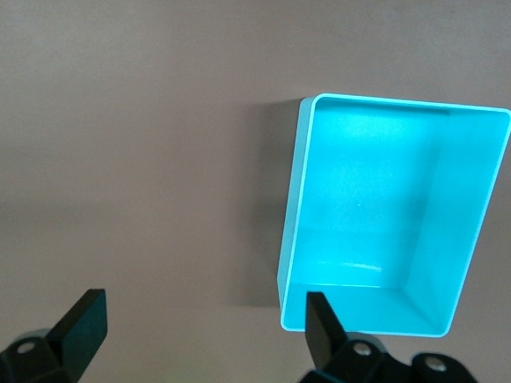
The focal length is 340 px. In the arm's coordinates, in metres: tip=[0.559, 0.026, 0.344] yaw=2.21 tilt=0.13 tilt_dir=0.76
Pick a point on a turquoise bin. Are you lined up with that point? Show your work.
Turquoise bin: at (392, 178)
Spot straight below the gripper: (218, 156)
Error right in the picture ≈ 0.266 m
Error up in the picture ≈ -0.037 m
Picture right, in the arm's axes = (cos(yaw), sin(yaw)) = (cos(2.21), sin(2.21)) = (-0.597, 0.803)
Picture up, in the arm's axes = (-sin(yaw), cos(yaw)) = (-0.803, -0.597)
Move = error right * picture right + error up * picture up = 0.266 * (-0.597, 0.803) + (-0.037) * (-0.803, -0.597) = (-0.129, 0.236) m
Target = tip + move = (0.559, 0.026) + (-0.129, 0.236) = (0.430, 0.262) m
Distance to move = sqrt((-0.129)^2 + 0.236^2) = 0.269 m
Lined up (within 0.02 m)? 0.269 >= 0.02, so no
